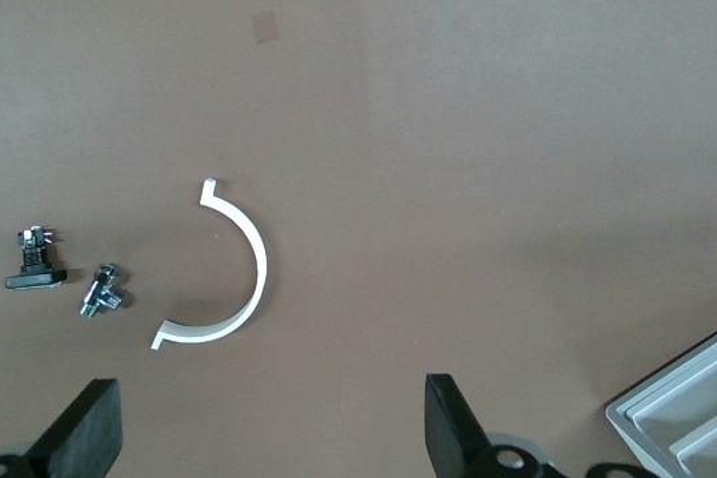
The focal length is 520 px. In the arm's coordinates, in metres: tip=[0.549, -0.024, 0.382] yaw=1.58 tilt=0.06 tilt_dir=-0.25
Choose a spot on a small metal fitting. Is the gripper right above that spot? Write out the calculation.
Small metal fitting: pixel (100, 294)
Spot straight below the gripper: (304, 197)
Gap right in the picture ≈ -0.219 m
Gap up in the picture ≈ -0.100 m
Picture right, in the arm's axes = (cos(yaw), sin(yaw)) = (cos(1.58), sin(1.58)) = (-0.009, 1.000)
Picture up, in the arm's axes = (-sin(yaw), cos(yaw)) = (-1.000, -0.009)
Move = gap right · picture right + gap up · picture up = -0.219 · (-0.009, 1.000) + (-0.100) · (-1.000, -0.009) = (0.102, -0.218) m
Target = tip + move = (0.549, -0.024) + (0.102, -0.218) = (0.651, -0.242) m
Distance to move = √(0.102² + (-0.218)²) = 0.241 m
Lined up (within 0.02 m)? 0.241 ≥ 0.02, so no
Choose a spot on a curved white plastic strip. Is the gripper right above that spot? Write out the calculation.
Curved white plastic strip: pixel (177, 333)
Spot straight below the gripper: (304, 197)
Gap right in the picture ≈ -0.138 m
Gap up in the picture ≈ -0.144 m
Picture right, in the arm's axes = (cos(yaw), sin(yaw)) = (cos(1.58), sin(1.58)) = (-0.009, 1.000)
Picture up, in the arm's axes = (-sin(yaw), cos(yaw)) = (-1.000, -0.009)
Move = gap right · picture right + gap up · picture up = -0.138 · (-0.009, 1.000) + (-0.144) · (-1.000, -0.009) = (0.145, -0.137) m
Target = tip + move = (0.549, -0.024) + (0.145, -0.137) = (0.694, -0.161) m
Distance to move = √(0.145² + (-0.137)²) = 0.199 m
Lined up (within 0.02 m)? 0.199 ≥ 0.02, so no
